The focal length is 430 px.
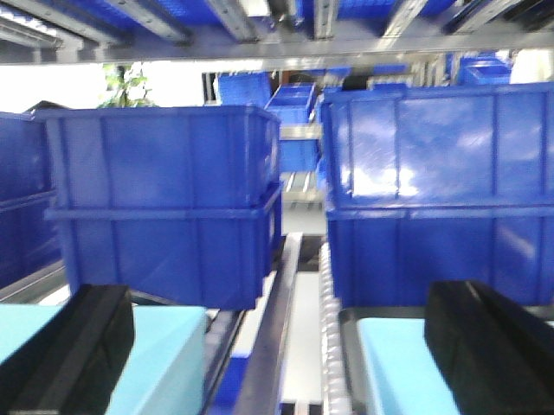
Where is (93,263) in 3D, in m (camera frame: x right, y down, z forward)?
(-0.300, 0.115, 0.711)

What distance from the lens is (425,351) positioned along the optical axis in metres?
0.374

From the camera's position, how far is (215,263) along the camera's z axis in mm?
684

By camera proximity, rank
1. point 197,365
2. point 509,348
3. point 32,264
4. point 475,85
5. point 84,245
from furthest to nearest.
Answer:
point 32,264 → point 84,245 → point 475,85 → point 197,365 → point 509,348

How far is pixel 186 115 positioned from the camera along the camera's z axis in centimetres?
64.2

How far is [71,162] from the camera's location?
68.0 centimetres

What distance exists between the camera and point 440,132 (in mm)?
614

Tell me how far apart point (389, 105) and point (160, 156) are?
1.143 ft

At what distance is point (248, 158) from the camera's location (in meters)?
0.653

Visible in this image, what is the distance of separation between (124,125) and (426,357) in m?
0.521

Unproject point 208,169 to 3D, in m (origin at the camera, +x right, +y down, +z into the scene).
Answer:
(-0.105, -0.038, 0.658)

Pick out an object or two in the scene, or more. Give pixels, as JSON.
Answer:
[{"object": "window", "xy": [52, 86]}]

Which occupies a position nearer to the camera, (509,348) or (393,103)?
(509,348)

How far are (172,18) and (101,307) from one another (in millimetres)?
905

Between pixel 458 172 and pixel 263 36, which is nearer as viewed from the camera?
pixel 458 172

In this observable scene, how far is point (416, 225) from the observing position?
634mm

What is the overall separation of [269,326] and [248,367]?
101 mm

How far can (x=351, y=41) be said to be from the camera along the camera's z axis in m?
0.984
